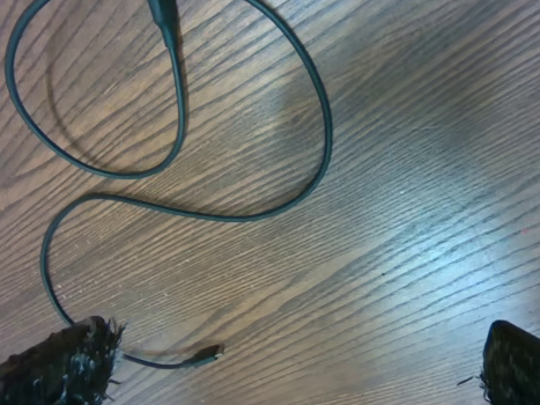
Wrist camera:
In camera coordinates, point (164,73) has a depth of 21.9 centimeters.
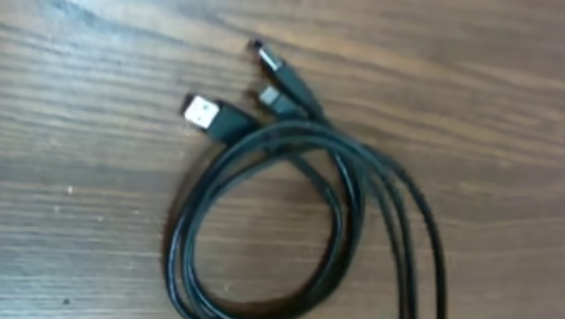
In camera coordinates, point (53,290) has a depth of 23.0 centimeters.
